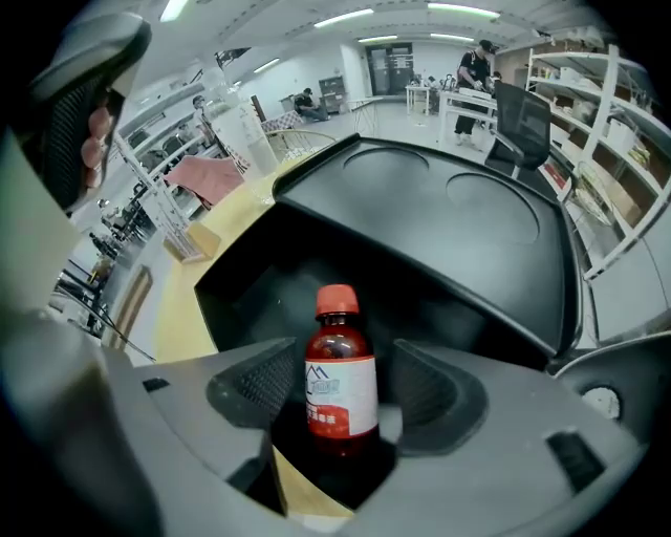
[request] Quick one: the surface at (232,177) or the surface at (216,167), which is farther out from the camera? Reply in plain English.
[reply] Of the two, the surface at (216,167) and the surface at (232,177), the farther is the surface at (232,177).
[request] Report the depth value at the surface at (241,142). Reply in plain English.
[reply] The surface at (241,142) is at a depth of 6.7 inches.
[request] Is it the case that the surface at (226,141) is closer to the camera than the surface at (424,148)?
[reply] No
